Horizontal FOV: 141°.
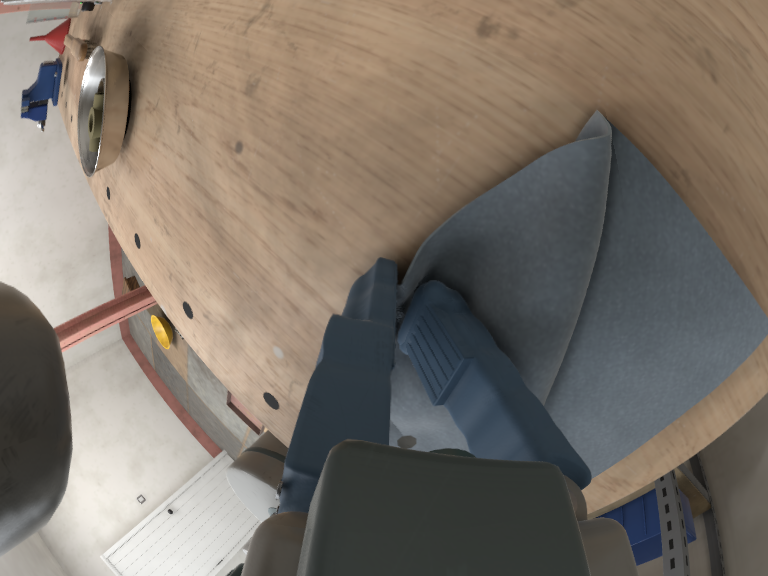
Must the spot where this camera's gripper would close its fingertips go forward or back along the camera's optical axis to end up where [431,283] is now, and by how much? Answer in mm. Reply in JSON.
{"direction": "back", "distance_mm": 23}

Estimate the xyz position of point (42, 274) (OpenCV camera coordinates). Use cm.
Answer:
(-318.9, -12.6, 164.2)

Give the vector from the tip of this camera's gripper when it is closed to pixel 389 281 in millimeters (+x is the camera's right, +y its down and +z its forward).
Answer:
(0, -4, -27)

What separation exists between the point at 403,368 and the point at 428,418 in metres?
0.030

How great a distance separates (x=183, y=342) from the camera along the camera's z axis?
2.314 metres

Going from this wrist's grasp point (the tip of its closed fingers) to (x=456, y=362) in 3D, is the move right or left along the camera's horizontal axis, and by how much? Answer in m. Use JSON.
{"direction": "right", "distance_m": 0.022}

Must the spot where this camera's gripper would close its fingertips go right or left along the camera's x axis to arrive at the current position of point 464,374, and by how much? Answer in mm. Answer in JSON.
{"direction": "right", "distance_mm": 26}

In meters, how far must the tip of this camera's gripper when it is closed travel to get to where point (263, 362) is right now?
0.134

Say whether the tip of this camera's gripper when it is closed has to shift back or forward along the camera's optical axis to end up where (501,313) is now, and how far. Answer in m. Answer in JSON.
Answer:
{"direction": "back", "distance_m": 0.040}

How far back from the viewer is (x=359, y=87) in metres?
0.121

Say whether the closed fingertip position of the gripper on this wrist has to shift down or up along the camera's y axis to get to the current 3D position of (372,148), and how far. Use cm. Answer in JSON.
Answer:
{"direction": "up", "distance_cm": 6.3}

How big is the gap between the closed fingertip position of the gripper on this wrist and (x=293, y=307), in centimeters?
6.9

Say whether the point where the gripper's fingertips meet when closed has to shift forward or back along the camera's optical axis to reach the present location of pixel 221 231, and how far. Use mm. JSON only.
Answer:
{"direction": "forward", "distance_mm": 44}

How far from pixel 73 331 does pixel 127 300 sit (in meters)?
0.560

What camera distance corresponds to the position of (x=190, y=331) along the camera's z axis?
272mm

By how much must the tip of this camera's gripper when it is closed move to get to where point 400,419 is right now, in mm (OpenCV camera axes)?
(7, 71, 11)

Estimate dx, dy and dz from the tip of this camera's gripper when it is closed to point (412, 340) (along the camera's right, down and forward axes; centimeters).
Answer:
(1.0, 2.1, -1.9)

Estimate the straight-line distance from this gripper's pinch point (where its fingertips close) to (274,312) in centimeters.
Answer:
8.9

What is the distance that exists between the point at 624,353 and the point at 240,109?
241 millimetres

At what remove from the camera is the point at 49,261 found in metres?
1.673
